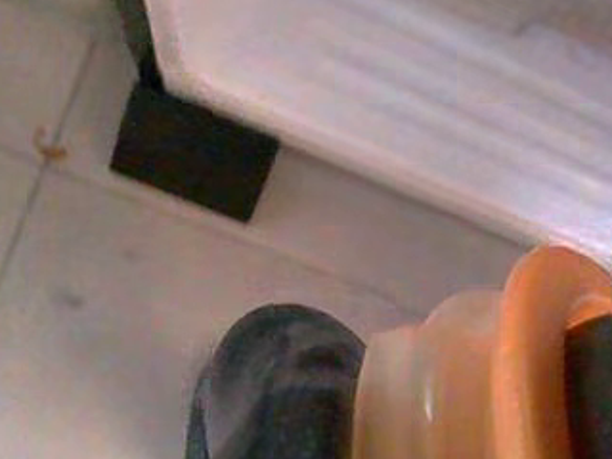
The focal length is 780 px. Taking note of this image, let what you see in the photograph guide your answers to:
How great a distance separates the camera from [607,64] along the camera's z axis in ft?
1.879

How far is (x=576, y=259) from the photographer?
0.323 ft

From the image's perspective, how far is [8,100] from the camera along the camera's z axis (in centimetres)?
66.9

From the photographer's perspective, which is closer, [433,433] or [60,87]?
[433,433]

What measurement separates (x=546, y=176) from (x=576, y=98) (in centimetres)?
6.6

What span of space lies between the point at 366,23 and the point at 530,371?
1.825 ft

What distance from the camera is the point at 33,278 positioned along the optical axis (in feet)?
2.151

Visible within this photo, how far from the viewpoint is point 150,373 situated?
0.655 meters

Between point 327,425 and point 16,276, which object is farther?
point 16,276

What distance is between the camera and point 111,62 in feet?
2.217

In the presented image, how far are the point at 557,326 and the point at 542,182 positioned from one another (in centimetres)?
55.5

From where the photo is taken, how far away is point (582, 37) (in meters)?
0.550

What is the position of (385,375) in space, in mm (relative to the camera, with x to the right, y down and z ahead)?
(9, 16, 84)

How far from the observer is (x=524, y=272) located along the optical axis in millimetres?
89

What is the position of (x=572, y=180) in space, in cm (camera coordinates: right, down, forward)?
(21.4, -3.9, 61.4)

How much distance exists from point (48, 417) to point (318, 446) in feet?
2.032

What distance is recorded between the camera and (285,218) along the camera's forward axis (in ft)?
2.226

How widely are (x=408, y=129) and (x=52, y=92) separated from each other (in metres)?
0.289

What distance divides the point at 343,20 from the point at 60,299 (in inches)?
12.36

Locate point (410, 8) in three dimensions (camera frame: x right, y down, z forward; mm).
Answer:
(79, -162, 594)
